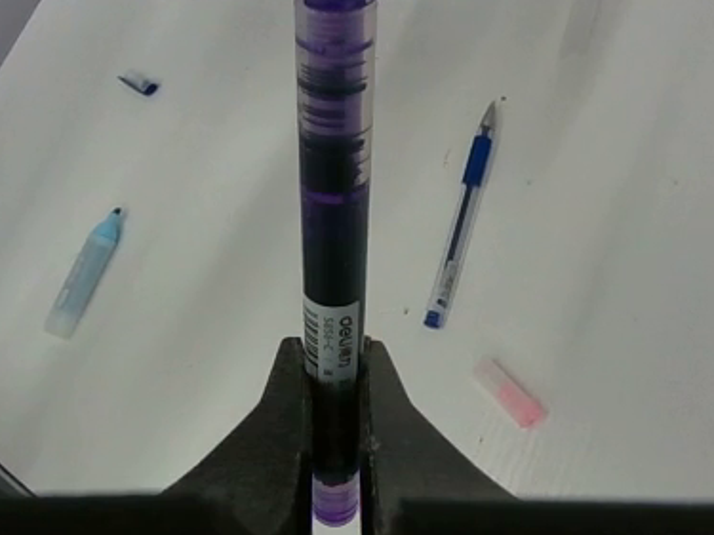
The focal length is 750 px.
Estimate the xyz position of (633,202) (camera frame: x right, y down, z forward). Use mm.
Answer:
(138, -32, 373)

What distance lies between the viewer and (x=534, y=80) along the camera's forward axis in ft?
1.401

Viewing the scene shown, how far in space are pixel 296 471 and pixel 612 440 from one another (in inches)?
11.15

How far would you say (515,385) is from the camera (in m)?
0.367

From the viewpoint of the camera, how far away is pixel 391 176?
45.0cm

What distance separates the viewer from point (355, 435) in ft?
0.406

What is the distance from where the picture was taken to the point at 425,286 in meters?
0.411

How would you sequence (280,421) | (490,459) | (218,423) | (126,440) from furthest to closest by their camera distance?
(126,440) → (218,423) → (490,459) → (280,421)

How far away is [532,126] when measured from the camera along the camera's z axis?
416mm

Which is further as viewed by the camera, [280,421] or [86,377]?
[86,377]

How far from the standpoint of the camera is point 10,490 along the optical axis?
0.500 meters

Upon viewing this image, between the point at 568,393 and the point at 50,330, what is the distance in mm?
374

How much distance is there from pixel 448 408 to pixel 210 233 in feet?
0.704

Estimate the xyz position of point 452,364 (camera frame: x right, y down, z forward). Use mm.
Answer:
(49, 50, 387)

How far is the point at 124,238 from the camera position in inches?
21.45

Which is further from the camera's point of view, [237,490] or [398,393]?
[398,393]

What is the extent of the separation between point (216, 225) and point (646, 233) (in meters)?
0.277

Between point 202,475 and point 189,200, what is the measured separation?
1.503ft

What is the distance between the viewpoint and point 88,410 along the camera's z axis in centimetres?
49.9

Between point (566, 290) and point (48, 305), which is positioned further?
point (48, 305)

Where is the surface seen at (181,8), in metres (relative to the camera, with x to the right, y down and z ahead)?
(-0.147, -0.217, 0.617)

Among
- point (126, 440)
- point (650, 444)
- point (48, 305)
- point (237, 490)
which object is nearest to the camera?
point (237, 490)

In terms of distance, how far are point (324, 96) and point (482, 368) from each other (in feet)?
0.999
